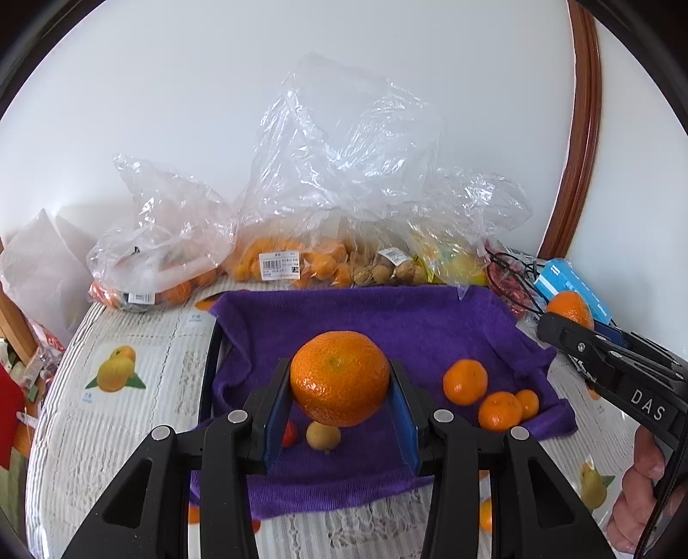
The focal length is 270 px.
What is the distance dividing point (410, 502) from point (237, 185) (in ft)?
1.48

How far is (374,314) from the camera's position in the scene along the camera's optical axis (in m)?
0.31

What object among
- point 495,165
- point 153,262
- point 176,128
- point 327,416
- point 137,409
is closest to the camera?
point 327,416

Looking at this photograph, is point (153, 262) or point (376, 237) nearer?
point (153, 262)

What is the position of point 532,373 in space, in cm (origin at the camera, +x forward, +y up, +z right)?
(22.3, -8.1, 20.9)

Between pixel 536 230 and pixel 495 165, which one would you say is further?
pixel 536 230

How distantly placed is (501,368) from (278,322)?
0.854 ft

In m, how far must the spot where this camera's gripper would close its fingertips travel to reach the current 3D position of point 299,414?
0.10

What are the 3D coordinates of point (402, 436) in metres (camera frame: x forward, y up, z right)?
(0.081, -0.048, 0.022)

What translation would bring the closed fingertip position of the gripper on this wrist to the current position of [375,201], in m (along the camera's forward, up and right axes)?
(0.040, 0.101, 0.024)

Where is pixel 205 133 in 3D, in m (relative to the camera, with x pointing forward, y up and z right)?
(0.301, 0.247, -0.200)

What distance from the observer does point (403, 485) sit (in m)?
0.14

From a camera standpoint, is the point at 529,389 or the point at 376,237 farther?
the point at 376,237

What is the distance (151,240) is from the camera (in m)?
0.21

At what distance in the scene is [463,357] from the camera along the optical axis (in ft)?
0.89

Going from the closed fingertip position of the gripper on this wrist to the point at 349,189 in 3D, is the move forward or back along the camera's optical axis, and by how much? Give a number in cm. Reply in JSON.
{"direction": "forward", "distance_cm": 3.7}

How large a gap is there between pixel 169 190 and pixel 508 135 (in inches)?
22.05

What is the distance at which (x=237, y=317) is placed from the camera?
0.26 metres

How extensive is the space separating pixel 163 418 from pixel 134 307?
6.26 inches

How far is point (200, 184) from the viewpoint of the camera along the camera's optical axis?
7.64 inches

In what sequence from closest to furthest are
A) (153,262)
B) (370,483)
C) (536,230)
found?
(370,483)
(153,262)
(536,230)

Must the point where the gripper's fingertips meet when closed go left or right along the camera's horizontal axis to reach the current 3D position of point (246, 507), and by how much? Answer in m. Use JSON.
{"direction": "left", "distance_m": 0.023}

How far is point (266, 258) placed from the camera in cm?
33.1

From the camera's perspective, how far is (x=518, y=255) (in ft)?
1.45

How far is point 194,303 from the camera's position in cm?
30.0

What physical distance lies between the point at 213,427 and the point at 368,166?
0.24 meters

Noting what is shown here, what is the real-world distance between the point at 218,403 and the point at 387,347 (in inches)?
6.93
